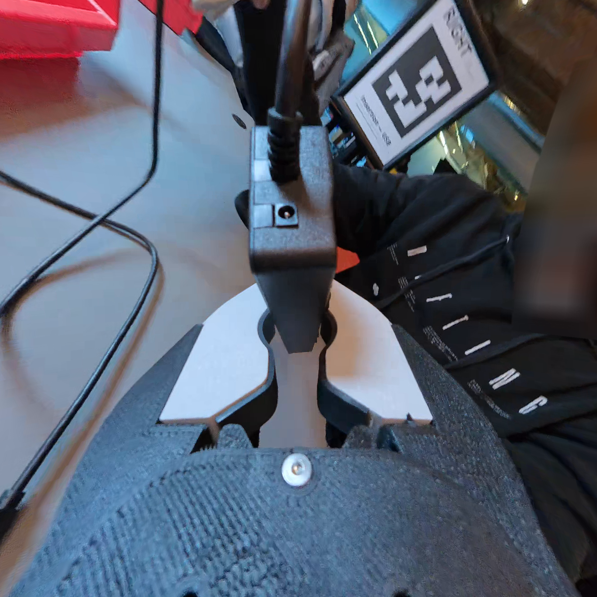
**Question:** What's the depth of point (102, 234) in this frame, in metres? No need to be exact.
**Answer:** Approximately 0.20 m

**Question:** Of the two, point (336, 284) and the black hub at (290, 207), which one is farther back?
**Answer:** Point (336, 284)

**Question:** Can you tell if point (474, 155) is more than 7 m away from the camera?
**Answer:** No

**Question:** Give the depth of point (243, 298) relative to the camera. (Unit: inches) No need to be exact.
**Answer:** Approximately 4 in

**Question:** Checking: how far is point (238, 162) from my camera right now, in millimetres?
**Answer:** Approximately 431 mm

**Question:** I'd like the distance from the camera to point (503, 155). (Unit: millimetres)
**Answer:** Approximately 4284 mm

